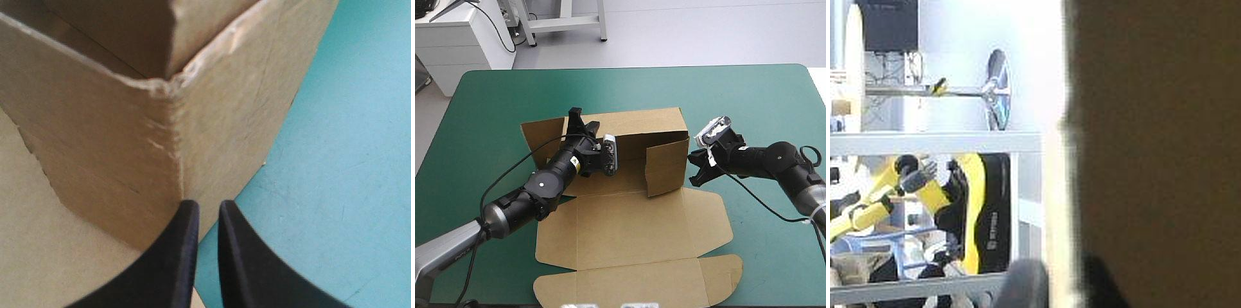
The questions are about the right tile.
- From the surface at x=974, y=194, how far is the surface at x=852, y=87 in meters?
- 0.82 metres
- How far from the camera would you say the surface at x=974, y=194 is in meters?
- 3.41 metres
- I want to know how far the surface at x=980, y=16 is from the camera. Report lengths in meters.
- 3.73 metres
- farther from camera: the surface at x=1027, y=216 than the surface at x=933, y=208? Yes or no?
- no
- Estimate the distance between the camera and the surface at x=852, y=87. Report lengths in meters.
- 3.57 metres
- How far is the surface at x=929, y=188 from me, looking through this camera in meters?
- 3.58 metres
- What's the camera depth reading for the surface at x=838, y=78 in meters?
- 3.63 metres
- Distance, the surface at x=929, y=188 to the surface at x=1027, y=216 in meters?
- 0.86 metres
